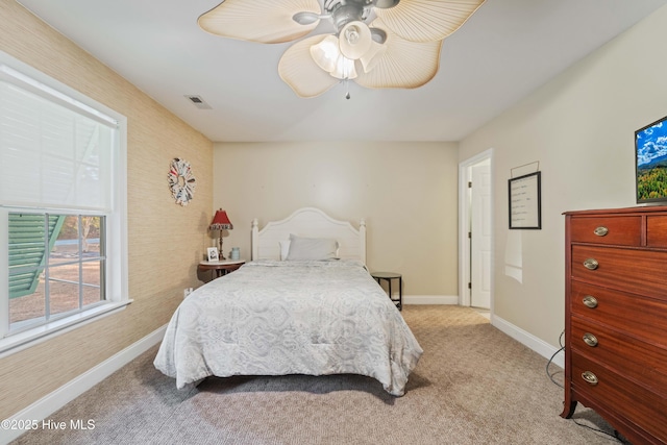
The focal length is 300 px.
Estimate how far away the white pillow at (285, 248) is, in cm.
412.5
